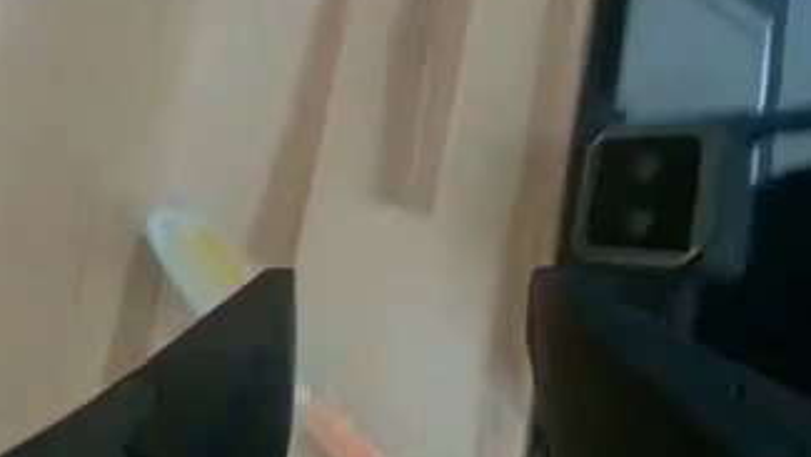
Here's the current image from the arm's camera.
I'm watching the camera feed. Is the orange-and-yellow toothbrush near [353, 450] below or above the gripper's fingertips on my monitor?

The orange-and-yellow toothbrush near [353, 450] appears below the gripper's fingertips in the frame.

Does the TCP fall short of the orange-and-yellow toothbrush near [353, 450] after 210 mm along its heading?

No

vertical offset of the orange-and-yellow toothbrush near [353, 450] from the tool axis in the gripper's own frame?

Shift 97 mm down.

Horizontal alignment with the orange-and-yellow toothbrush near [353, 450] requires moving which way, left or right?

Hmm, left.

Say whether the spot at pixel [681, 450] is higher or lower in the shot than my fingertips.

In the shot, the spot at pixel [681, 450] appears lower than the fingertips.

